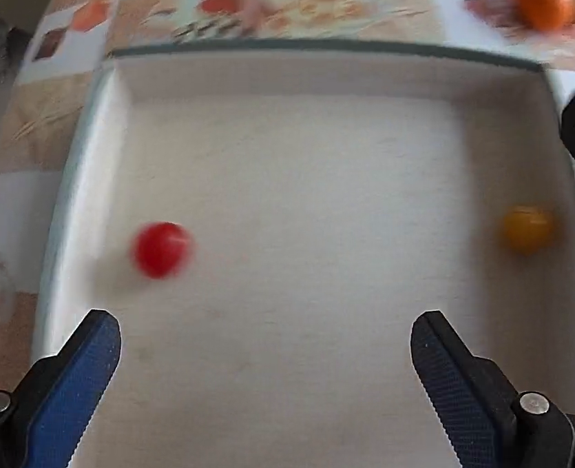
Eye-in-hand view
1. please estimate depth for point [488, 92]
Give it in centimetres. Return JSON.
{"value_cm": 18.1}
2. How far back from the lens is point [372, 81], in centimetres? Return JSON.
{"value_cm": 18.4}
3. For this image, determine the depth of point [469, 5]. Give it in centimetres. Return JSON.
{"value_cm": 21.1}
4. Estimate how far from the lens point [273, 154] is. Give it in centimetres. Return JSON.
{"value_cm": 18.5}
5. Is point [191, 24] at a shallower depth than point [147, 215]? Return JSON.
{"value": false}
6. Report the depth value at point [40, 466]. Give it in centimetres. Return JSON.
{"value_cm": 6.1}
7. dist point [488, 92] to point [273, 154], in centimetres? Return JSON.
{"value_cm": 10.9}
